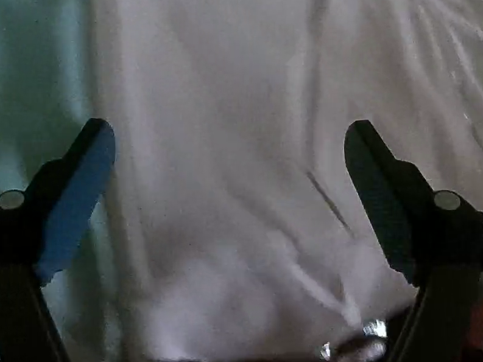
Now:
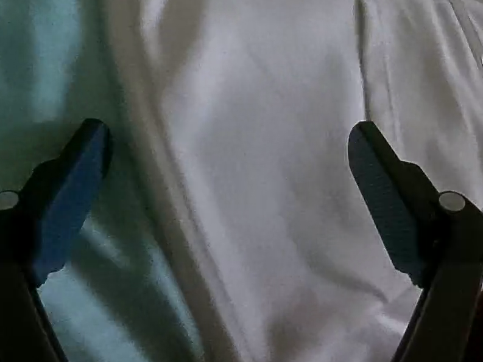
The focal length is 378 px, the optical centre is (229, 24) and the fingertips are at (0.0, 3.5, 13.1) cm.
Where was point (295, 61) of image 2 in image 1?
[255, 33]
